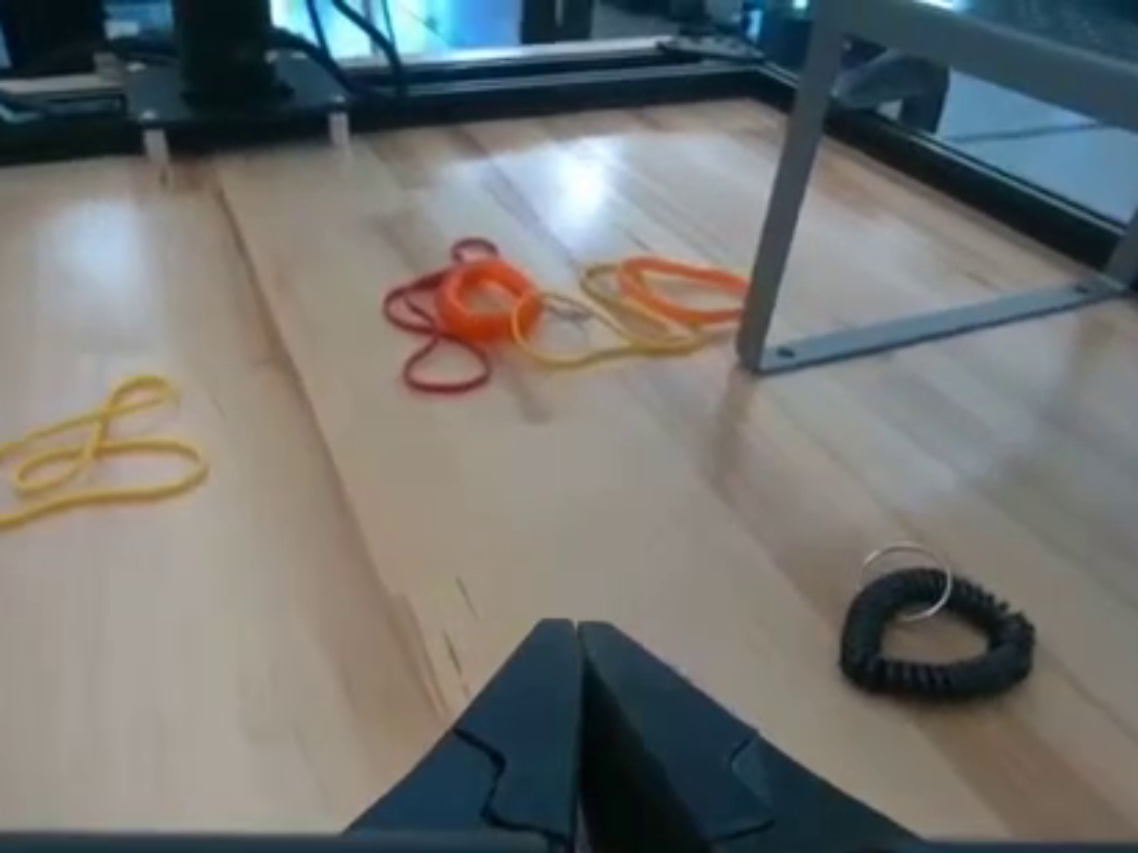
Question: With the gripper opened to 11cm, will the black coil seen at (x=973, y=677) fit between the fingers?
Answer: Yes

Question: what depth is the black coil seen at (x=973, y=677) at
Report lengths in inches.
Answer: 8.8in

